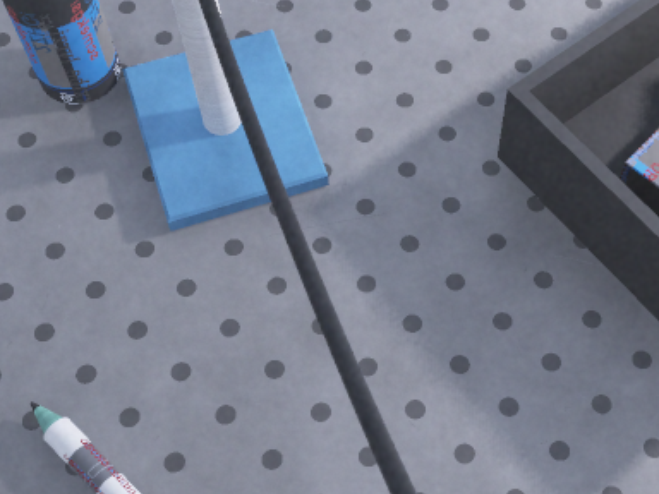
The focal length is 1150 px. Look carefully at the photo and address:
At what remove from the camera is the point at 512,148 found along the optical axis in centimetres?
71.5

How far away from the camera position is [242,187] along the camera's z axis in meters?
0.721

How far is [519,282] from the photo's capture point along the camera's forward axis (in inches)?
27.47

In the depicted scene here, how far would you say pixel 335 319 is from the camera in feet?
1.379

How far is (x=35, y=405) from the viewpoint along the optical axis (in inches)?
26.20

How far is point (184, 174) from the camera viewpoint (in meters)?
0.728

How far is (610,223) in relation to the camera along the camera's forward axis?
2.174ft

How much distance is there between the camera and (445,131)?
752mm

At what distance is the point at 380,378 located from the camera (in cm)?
67.3
